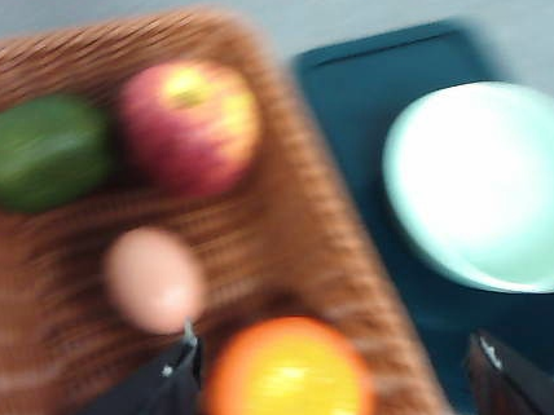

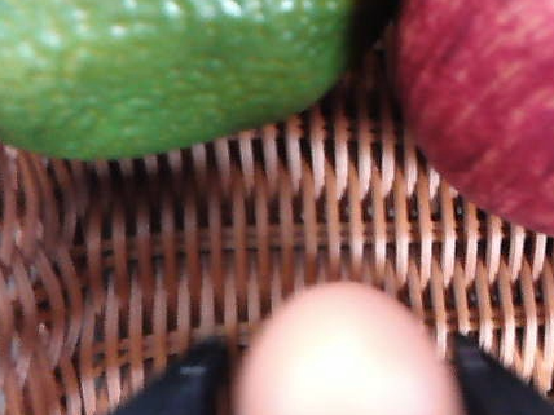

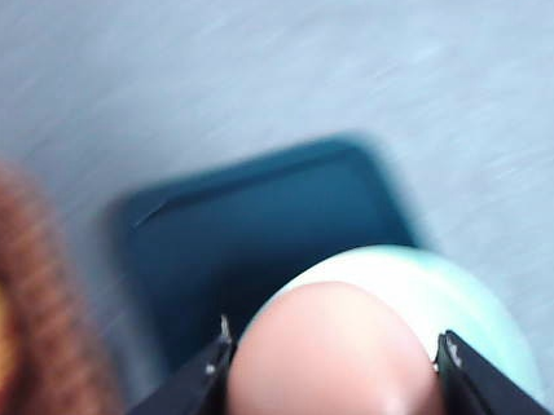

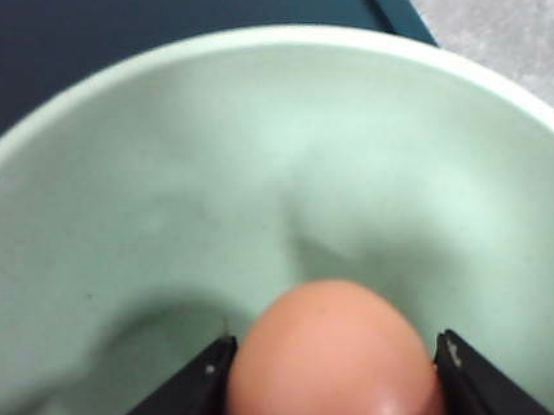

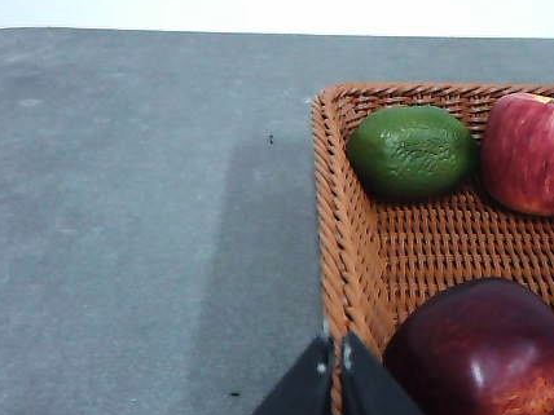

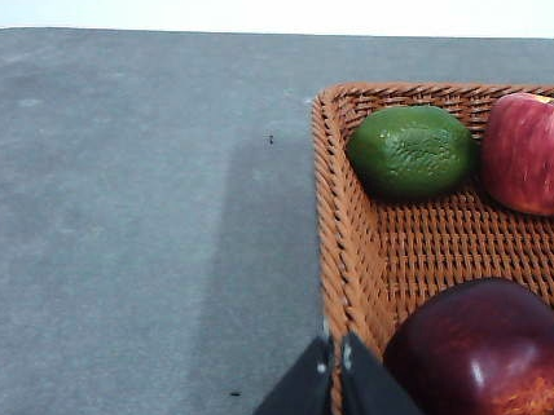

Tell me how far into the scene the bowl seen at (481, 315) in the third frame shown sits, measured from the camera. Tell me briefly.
Depth: 34.1 cm.

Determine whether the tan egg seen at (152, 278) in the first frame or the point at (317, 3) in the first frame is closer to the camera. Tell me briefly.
the tan egg seen at (152, 278) in the first frame

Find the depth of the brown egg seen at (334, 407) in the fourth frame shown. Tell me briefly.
9.6 cm, roughly.

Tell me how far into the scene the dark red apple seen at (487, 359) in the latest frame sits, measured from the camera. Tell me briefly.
Looks like 18.5 cm.

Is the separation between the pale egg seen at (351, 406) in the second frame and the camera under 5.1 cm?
no

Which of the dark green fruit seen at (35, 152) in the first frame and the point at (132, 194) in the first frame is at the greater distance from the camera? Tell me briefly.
That's the point at (132, 194) in the first frame.

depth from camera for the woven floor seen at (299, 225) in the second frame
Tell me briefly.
13.5 cm from the camera.

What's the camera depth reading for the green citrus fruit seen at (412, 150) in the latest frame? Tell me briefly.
Somewhere near 33.9 cm.

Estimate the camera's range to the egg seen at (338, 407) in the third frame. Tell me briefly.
About 9.6 cm.

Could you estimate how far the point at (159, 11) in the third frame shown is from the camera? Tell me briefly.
Roughly 39.2 cm from the viewpoint.

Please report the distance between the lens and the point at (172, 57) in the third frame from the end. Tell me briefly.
Looks like 10.0 cm.

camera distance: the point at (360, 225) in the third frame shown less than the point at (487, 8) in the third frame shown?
yes

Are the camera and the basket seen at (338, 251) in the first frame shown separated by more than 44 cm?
no

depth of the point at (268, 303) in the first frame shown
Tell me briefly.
Around 35.4 cm.

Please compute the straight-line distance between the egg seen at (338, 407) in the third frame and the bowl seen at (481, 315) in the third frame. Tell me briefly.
My estimate is 27.1 cm.

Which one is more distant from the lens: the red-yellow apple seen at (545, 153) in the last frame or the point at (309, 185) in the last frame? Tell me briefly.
The point at (309, 185) in the last frame is further away.

